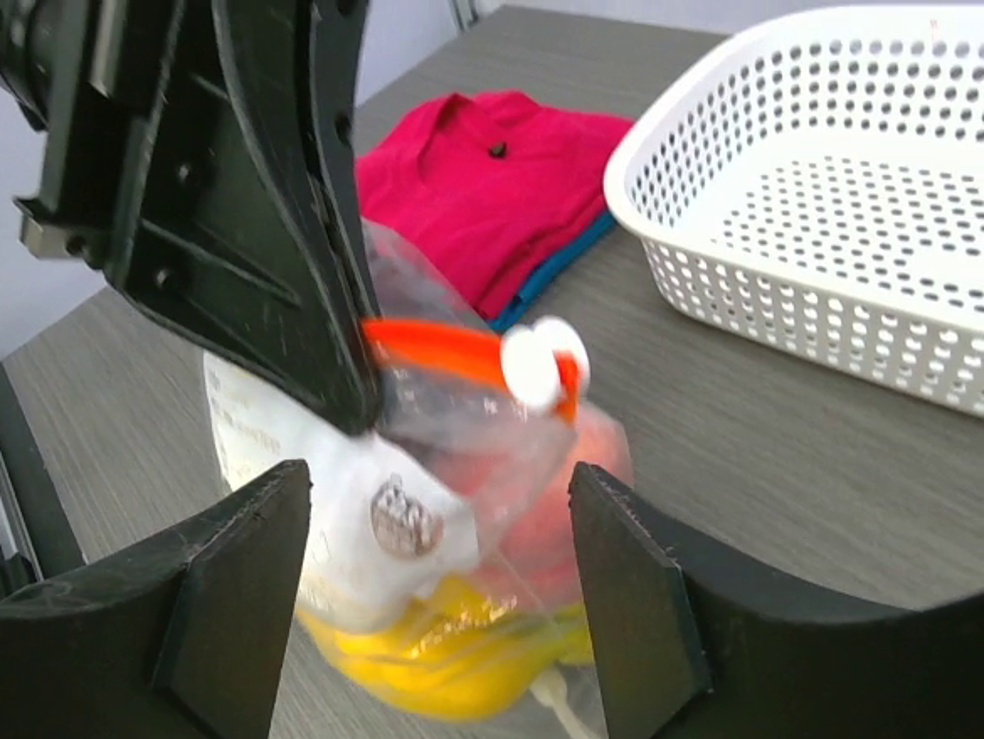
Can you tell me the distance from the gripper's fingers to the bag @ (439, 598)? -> approx 68 mm
